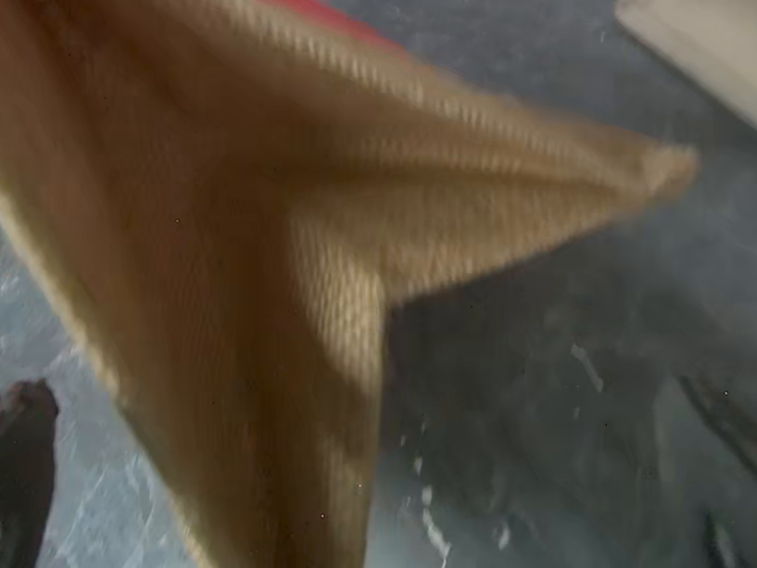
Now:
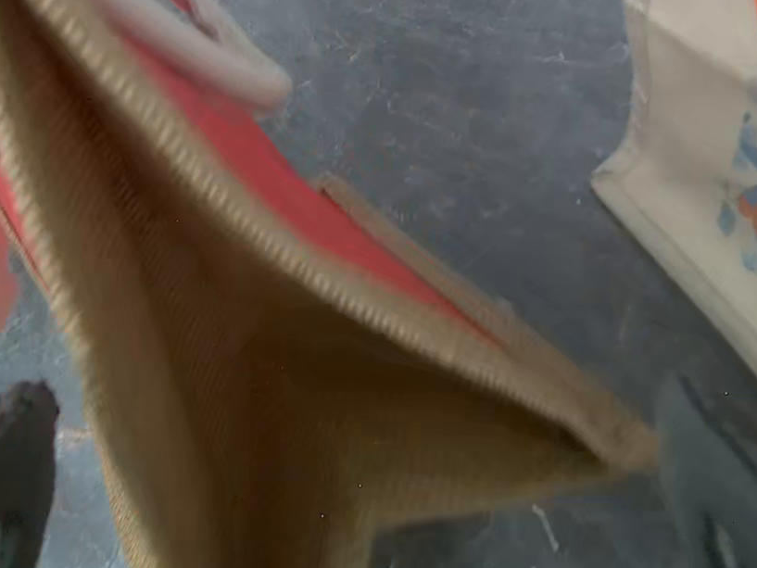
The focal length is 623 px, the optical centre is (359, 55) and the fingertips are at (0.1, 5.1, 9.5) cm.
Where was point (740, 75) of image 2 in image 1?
out of view
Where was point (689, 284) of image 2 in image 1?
[734, 98]
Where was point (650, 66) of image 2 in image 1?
out of view
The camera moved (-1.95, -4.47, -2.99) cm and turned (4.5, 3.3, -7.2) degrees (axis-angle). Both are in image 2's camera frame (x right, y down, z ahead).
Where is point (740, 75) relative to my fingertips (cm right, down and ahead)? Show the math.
Same point in image 1: out of view, so can't triangulate
Estimated depth ~ 23.1 cm
Right of the camera = (x - centre x) * depth / focal length = (740 - 359) * 23.1 / 623 = 14.1 cm
Down from the camera = (y - centre y) * depth / focal length = (75 - 55) * 23.1 / 623 = 0.7 cm
From the fingertips = (right, down, depth) - fingertips = (14.1, 0.7, 23.1) - (0.1, 5.1, 9.5) = (14.0, -4.4, 13.6) cm
Would closing now pinch that exact spot? no
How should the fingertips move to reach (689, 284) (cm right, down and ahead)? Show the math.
Same point in image 1: (734, 98)
Lens distortion: small, but non-square pixels can throw off triangulation
Estimated depth ~ 28.5 cm
Right of the camera ~ 15.2 cm
Down from the camera ~ 9.8 cm
From the fingertips = (right, down, depth) - fingertips = (15.2, 9.8, 28.5) - (0.1, 5.1, 9.5) = (15.1, 4.7, 19.0) cm
Would closing now pinch that exact spot? no
